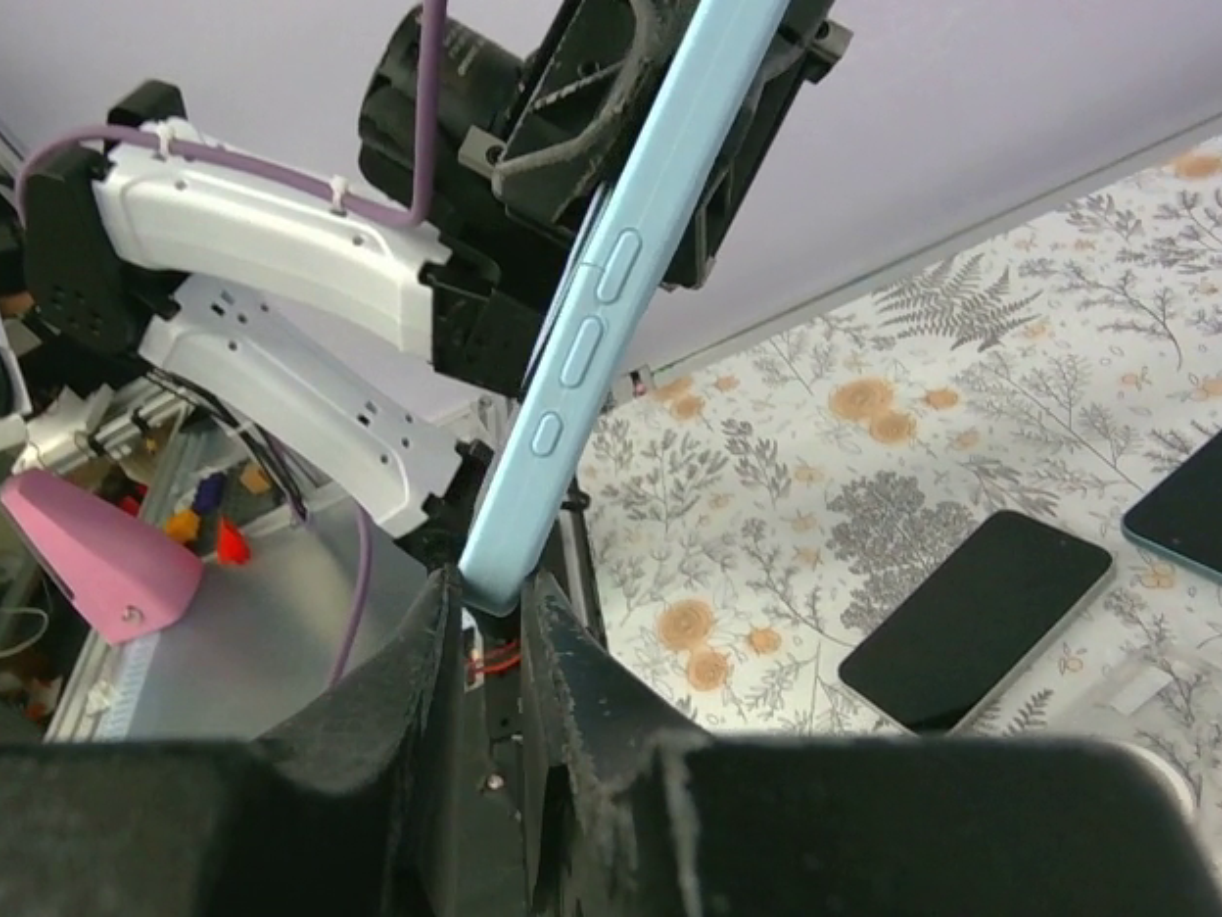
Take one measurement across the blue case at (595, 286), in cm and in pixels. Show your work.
Physical size ~ 1.3 cm
Edge pixels: (566, 274), (645, 309)
Size in the image = sqrt((645 - 566)**2 + (309 - 274)**2) = 86 px
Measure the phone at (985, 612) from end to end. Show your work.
Physical size ~ 14.3 cm
Edge pixels: (885, 714), (1065, 533)
Size in the image = sqrt((1065 - 885)**2 + (714 - 533)**2) = 255 px
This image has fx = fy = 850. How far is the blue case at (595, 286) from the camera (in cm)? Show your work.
Distance from the camera = focal length * physical size / size in the image = 850 * 1.3 / 86 = 12.8 cm
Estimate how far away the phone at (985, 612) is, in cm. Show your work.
Distance from the camera = focal length * physical size / size in the image = 850 * 14.3 / 255 = 47.7 cm
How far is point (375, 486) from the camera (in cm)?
51.8
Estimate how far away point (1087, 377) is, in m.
0.54
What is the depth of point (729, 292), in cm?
81.4
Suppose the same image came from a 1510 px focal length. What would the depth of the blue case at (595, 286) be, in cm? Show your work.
Distance from the camera = focal length * physical size / size in the image = 1510 * 1.3 / 86 = 22.8 cm
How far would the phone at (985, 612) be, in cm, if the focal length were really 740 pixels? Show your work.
Distance from the camera = focal length * physical size / size in the image = 740 * 14.3 / 255 = 41.5 cm
